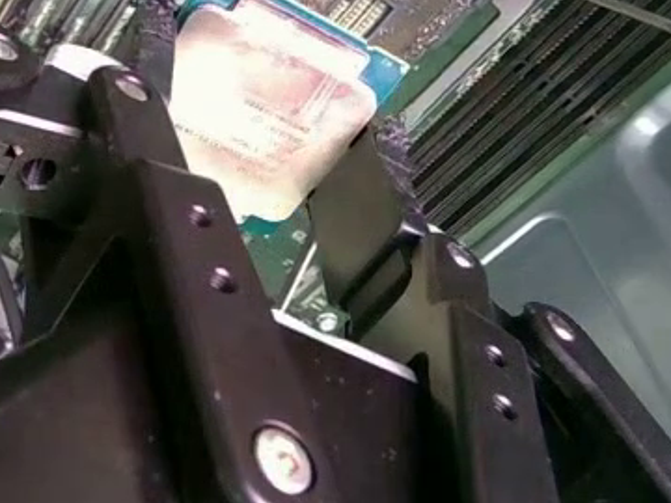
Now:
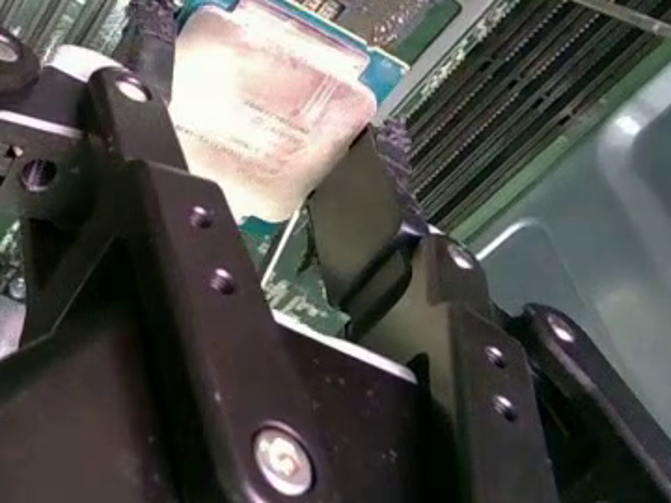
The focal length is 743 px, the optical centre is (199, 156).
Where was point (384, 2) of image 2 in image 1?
[429, 5]
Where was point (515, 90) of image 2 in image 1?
[544, 91]
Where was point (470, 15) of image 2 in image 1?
[507, 20]
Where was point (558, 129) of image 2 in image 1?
[581, 128]
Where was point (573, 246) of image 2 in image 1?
[594, 238]
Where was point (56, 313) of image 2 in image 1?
on the gripper
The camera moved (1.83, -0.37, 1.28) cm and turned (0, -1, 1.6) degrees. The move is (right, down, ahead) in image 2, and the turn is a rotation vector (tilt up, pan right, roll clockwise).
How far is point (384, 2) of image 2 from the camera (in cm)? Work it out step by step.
Same point in image 1: (429, 5)
Lens distortion: small
With the camera's turn undone = (429, 5) rotated by (0, 1, -1.6) degrees = (439, -2)
Disparity in x = 439 - 384 = 55 px
Pixels from centre = 439 - 199 = 240 px
Depth = (focal length · move right - pixels from centre · move ahead) / disparity = (743 · 1.83 - 240 · 1.28) / 55 = (1359.69 - 307.2) / 55 = 1052.49 / 55 = 19.1 cm
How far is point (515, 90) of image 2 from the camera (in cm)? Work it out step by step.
Same point in image 1: (544, 91)
Lens distortion: small
With the camera's turn undone = (544, 91) rotated by (0, 1, -1.6) degrees = (558, 81)
Disparity in x = 558 - 515 = 43 px
Pixels from centre = 558 - 199 = 359 px
Depth = (focal length · move right - pixels from centre · move ahead) / disparity = (743 · 1.83 - 359 · 1.28) / 43 = (1359.69 - 459.52) / 43 = 900.17 / 43 = 20.9 cm
